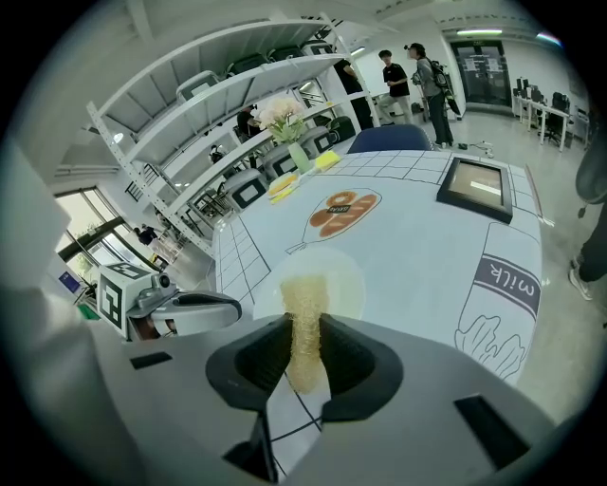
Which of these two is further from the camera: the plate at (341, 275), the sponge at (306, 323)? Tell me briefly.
The plate, it's more distant.

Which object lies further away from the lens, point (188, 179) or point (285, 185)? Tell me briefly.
It would be point (188, 179).

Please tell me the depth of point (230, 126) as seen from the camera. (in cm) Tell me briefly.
I'd say 359.5 cm.

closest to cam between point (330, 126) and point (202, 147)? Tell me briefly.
Point (330, 126) is closer to the camera.

